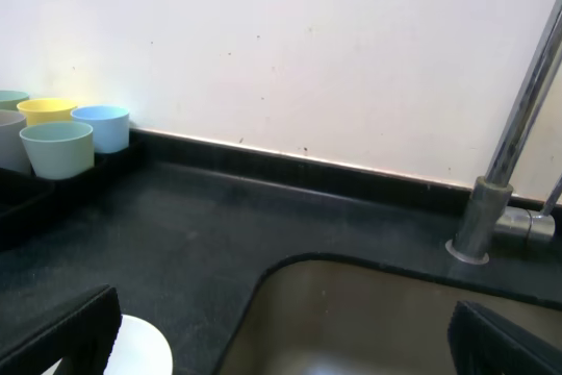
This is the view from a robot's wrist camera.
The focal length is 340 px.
how far in front of the tool tip is the white cup at (146, 349), along the approach
In meters, please. Roughly is fine. Answer: Roughly 0.06 meters.
Straight-line distance, gripper fingertips to the faucet at (520, 125) in meters? Roughly is fine. Answer: Roughly 0.35 meters.
Measure how far the white cup at (146, 349) sits above or below the gripper's centerline in the wrist view. In meters, please. Roughly is fine. Answer: 0.10 meters down.
Would lining up on the white cup at (146, 349) mean heading right? Answer: Nope.
